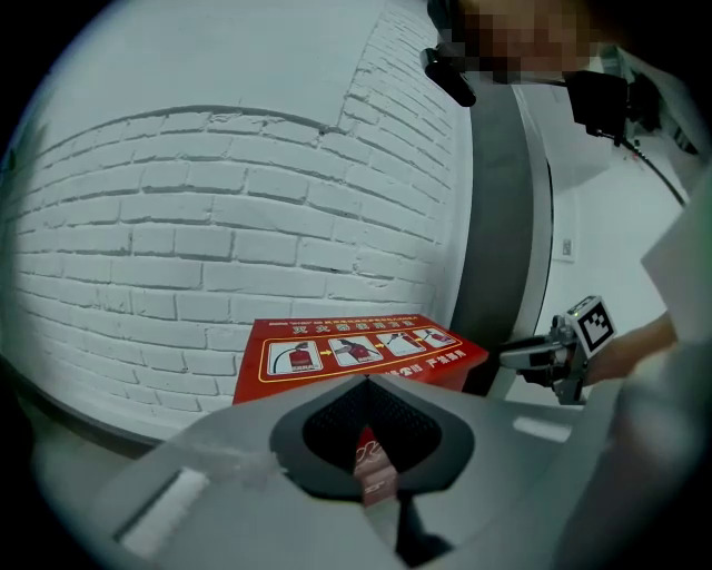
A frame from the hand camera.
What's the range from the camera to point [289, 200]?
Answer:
Approximately 290 mm.
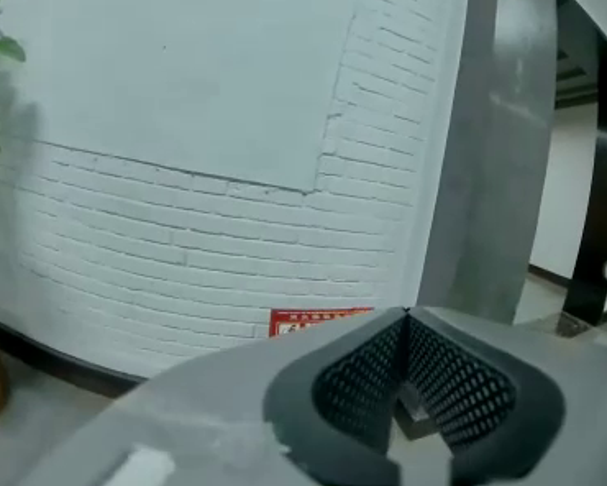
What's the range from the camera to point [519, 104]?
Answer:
Approximately 522 mm.
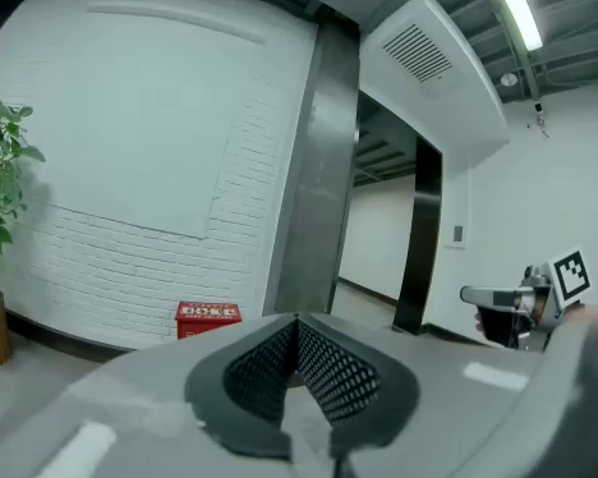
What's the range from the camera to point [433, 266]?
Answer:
Approximately 2326 mm.
